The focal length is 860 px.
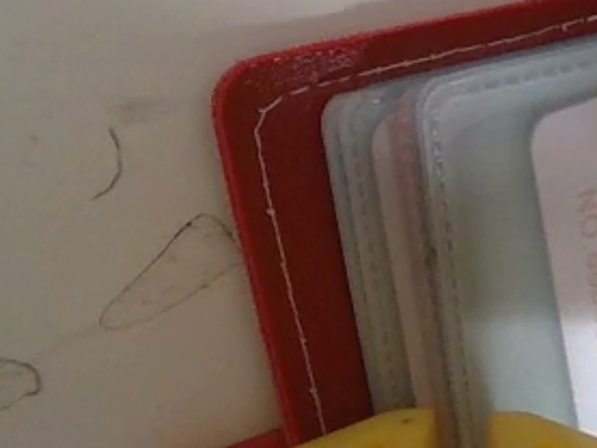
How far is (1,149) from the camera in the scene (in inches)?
3.30

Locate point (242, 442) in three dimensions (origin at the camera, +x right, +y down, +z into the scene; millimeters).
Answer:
(-6, 24, 98)

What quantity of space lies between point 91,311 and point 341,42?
37mm

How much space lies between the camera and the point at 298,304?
9.0 cm

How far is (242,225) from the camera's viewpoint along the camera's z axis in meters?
0.088

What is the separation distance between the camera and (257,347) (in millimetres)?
96

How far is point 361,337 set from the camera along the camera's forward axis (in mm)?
92

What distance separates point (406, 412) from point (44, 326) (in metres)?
0.037

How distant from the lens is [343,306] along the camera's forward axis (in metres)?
0.091

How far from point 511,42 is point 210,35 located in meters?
0.032

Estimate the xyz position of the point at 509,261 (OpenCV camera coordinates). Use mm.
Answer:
(22, 4, 88)

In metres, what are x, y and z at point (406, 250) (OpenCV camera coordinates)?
(0.011, 0.003, 0.088)

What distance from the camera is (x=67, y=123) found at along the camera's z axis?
0.277 ft

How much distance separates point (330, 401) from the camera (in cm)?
9.4

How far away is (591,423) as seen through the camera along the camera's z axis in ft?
0.316

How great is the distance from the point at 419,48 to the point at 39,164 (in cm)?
3.8

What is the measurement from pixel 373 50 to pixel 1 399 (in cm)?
5.0

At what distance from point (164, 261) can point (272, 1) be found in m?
0.028
